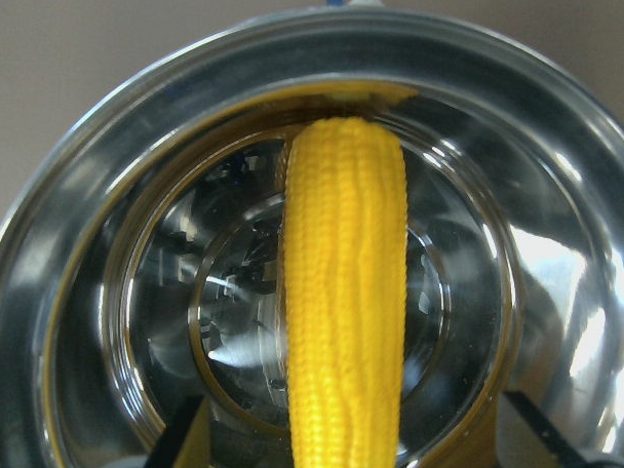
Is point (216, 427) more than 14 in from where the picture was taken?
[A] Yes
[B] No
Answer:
[B] No
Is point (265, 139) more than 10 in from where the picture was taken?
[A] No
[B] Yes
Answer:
[A] No
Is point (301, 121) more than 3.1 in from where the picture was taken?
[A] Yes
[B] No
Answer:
[A] Yes
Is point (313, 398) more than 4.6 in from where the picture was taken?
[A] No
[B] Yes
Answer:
[B] Yes
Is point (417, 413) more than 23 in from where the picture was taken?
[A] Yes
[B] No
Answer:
[B] No
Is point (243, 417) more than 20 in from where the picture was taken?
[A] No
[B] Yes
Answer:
[A] No
